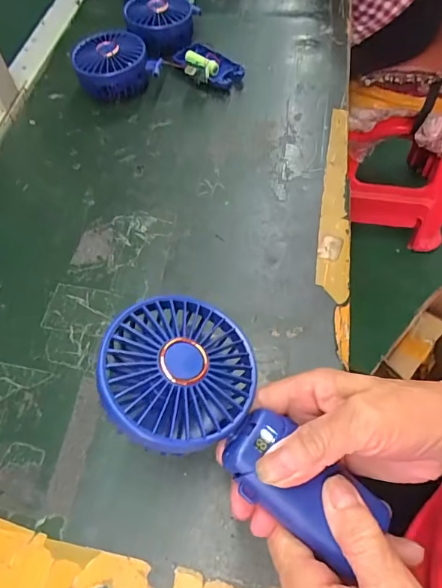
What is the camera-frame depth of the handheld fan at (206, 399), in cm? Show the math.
Opposite edges: (106, 329), (389, 520)
Real span parallel to the image plane ≈ 19.7 cm
Apparent span = √((389 - 106)² + (520 - 329)²) = 341 px
Focal length ≈ 430 px
Depth = focal length · real span / apparent span = 430 · 19.7 / 341 = 24.8 cm
